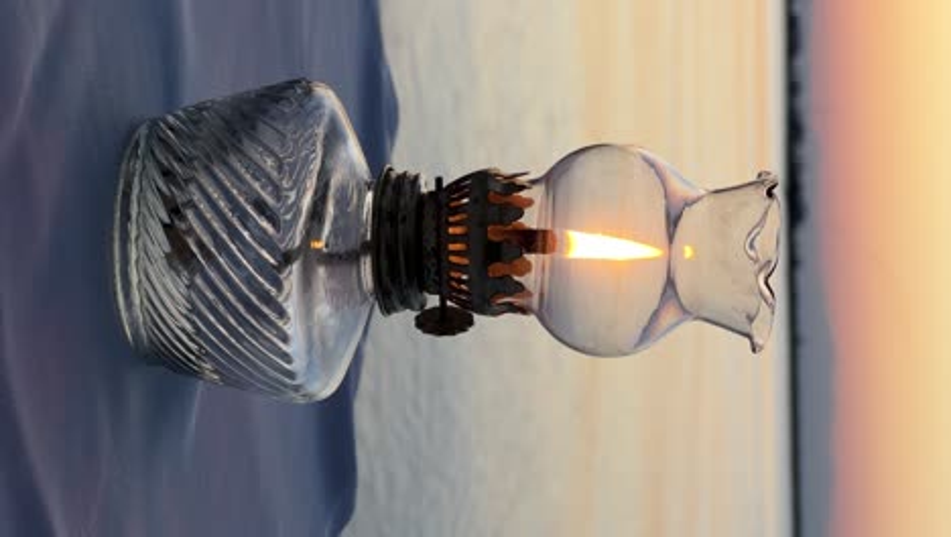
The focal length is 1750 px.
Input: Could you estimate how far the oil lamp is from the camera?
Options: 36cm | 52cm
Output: 52cm
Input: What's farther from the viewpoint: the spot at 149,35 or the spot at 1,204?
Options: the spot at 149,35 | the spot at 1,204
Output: the spot at 149,35
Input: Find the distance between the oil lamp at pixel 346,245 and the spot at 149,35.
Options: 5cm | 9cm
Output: 9cm
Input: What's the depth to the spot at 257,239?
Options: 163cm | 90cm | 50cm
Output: 50cm
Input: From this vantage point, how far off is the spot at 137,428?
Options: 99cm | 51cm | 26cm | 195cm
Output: 51cm
